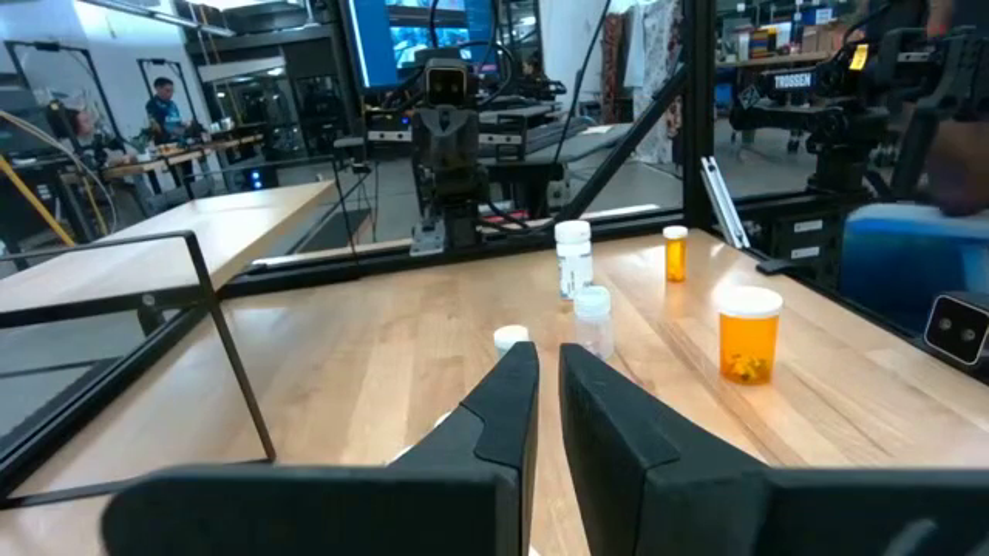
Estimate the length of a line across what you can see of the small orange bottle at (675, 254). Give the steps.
Actual size ≈ 6.6 cm
Opposite edges: (675, 226), (675, 281)
Size in the image = 281 - 226 = 55 px
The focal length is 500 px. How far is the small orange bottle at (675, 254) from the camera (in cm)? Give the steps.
Depth = focal length · actual size / size in the image = 500 · 6.6 / 55 = 60.0 cm
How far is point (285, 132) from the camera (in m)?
4.104
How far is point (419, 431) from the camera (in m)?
0.383
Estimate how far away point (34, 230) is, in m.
3.745
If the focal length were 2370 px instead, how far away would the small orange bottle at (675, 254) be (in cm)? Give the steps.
Depth = focal length · actual size / size in the image = 2370 · 6.6 / 55 = 284.4 cm
